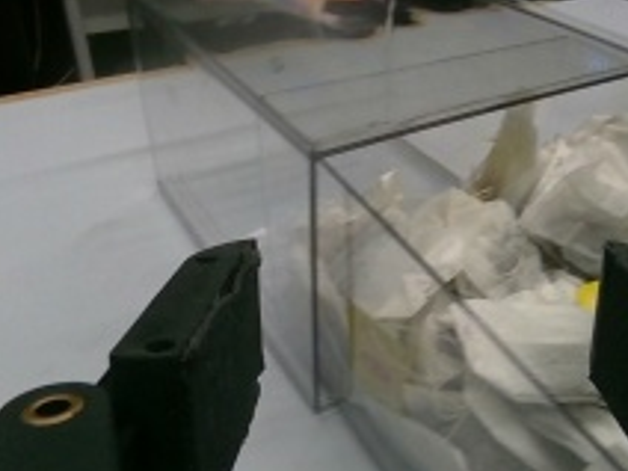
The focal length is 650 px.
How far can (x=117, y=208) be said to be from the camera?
356mm

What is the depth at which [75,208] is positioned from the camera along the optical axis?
0.357 metres

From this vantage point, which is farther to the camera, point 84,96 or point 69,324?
point 84,96

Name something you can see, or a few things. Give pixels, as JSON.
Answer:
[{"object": "box", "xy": [392, 60]}]

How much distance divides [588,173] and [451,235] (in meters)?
0.055

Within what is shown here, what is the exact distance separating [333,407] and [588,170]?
0.422 feet

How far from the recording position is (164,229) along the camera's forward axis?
13.42 inches

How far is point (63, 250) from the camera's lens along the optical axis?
1.070 feet

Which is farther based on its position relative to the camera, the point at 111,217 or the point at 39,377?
the point at 111,217

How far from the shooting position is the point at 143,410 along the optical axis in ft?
0.219

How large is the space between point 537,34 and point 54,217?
0.258 metres

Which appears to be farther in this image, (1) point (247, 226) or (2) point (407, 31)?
(2) point (407, 31)

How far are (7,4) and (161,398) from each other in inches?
68.82

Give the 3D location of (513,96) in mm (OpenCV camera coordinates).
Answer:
(65, -45, 206)

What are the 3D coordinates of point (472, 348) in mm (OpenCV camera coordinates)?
(36, 25, 142)

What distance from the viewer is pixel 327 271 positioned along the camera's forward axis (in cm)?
19.8

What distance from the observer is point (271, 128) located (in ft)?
0.645

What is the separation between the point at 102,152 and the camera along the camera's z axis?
16.02 inches
